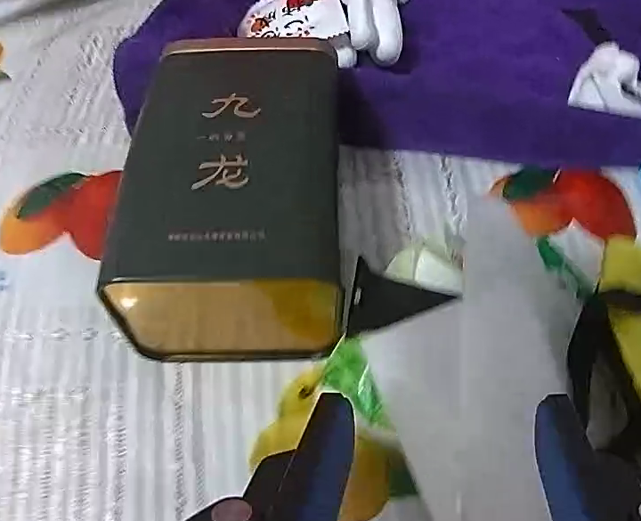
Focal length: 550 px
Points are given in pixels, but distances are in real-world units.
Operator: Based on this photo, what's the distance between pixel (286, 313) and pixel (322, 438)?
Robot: Roughly 8.0 centimeters.
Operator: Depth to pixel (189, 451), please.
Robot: Roughly 19.1 centimeters.
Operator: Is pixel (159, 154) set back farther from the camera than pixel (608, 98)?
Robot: No.
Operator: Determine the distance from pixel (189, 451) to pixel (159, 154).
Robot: Roughly 10.6 centimeters.
